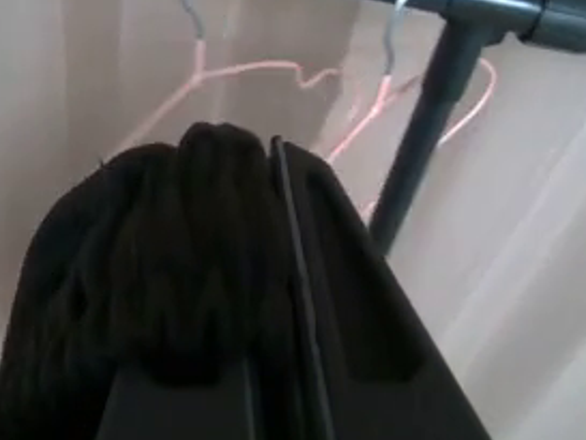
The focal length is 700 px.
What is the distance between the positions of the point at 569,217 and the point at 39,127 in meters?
0.605

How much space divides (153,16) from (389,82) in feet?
0.775

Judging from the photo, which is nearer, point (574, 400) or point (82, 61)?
point (82, 61)

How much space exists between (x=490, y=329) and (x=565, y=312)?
0.320 ft

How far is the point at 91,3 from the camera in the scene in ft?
2.099

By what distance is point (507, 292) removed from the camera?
912 mm

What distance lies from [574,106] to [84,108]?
0.495m

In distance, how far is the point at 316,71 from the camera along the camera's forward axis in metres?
0.687

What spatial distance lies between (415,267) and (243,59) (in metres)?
0.354

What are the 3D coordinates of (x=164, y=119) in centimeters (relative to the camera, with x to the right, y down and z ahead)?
(-13.8, -10.8, 73.5)

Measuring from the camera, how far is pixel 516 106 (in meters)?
0.704

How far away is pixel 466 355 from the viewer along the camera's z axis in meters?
1.007

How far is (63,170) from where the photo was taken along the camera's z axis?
2.682 feet

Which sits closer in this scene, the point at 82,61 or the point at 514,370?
the point at 82,61

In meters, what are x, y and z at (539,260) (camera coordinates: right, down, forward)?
(0.289, 0.048, 0.864)

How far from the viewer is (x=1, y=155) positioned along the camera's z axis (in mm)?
781

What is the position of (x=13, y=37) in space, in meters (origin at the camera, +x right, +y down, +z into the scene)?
(-0.286, -0.188, 0.679)

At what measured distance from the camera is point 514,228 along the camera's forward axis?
2.702 feet

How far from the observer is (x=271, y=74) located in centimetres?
69.4

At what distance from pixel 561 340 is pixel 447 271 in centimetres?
20.0
